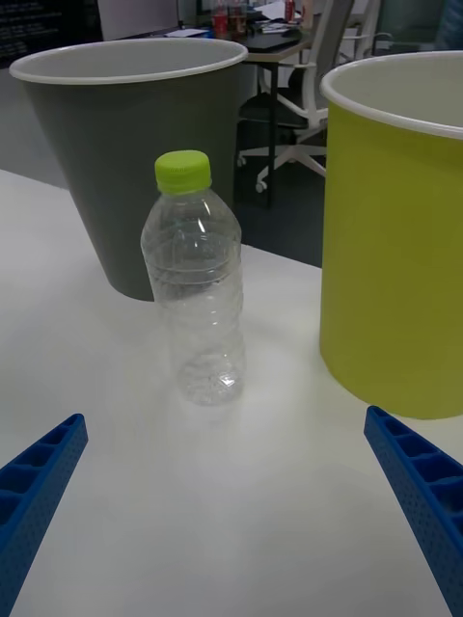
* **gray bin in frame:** yes
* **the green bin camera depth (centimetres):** 21.8
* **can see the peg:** no
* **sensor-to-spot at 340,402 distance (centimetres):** 32.8
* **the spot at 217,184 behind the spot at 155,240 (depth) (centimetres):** 13.8
